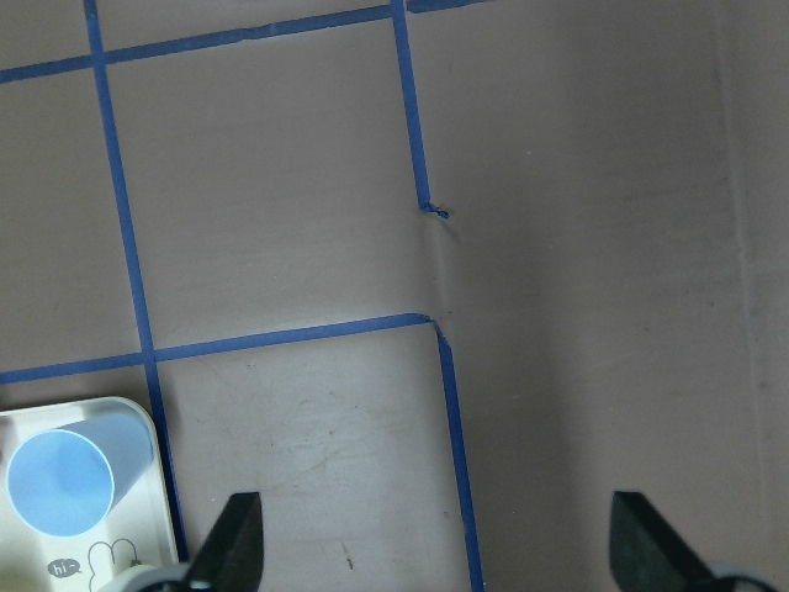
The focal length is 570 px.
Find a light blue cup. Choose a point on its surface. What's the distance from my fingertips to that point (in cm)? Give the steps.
Where the fingertips would meet: at (441, 503), depth ≈ 16.0 cm
Light blue cup: at (69, 474), depth ≈ 44.4 cm
Ahead = object depth − fingertip depth = 44.4 − 16.0 = 28.4 cm
Right of the fingertips ≈ -26.8 cm
Down from the fingertips ≈ 7.9 cm
Total distance = √(ahead² + right² + down²) = √(28.4² + (-26.8)² + 7.9²) = 39.8 cm
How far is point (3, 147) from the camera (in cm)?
45.8
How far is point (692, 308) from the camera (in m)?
0.45
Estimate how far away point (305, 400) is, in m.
0.47
